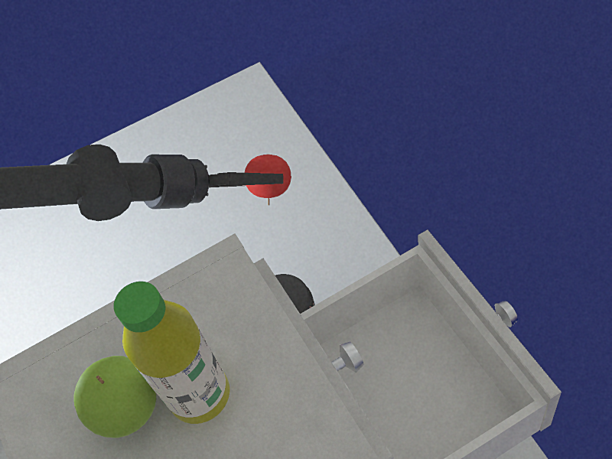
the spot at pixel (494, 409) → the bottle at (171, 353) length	41 cm
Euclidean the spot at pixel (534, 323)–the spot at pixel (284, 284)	128 cm
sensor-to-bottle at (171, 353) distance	54 cm
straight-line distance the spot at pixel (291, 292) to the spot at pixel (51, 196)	38 cm
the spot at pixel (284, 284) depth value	117 cm
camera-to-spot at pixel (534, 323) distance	225 cm
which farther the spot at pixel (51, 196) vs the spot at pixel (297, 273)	the spot at pixel (297, 273)
